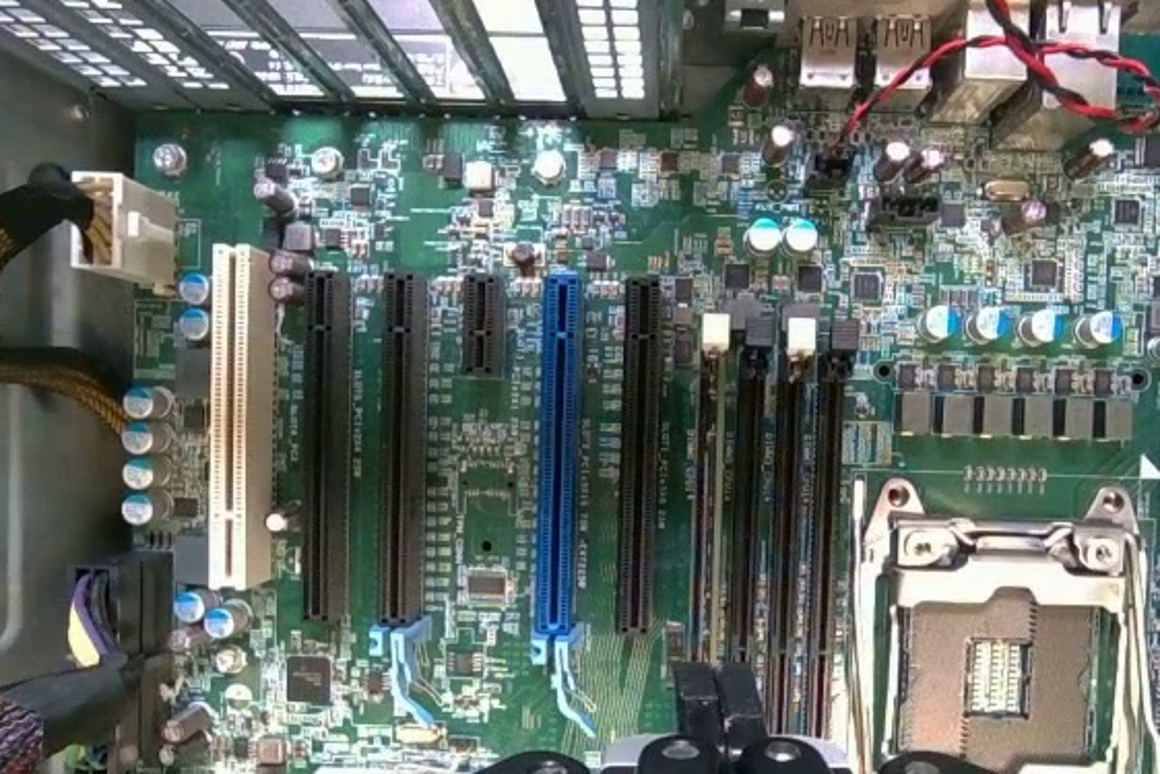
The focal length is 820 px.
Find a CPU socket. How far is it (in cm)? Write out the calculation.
Location: (1000, 665)
Opposite edges: (850, 647), (1147, 655)
Size in pixels = √((1147 - 850)² + (655 - 647)²) = 297 px
Physical size ≈ 7.7 cm
Depth = focal length × physical size / size in pixels = 820 × 7.7 / 297 = 21.3 cm
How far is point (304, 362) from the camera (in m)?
0.205
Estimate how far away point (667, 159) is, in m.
0.210
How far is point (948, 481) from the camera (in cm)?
21.1
